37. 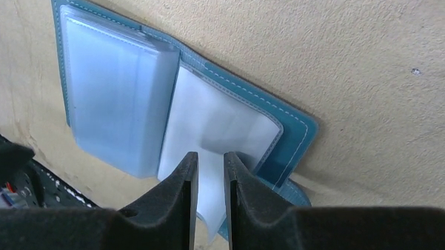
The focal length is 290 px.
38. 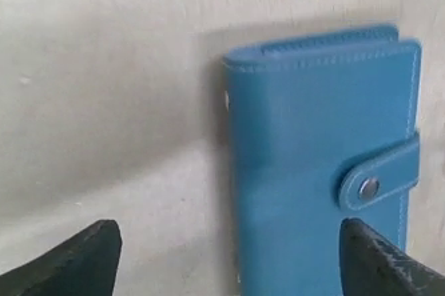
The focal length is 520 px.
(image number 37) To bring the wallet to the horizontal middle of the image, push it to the right.
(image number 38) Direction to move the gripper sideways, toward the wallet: right.
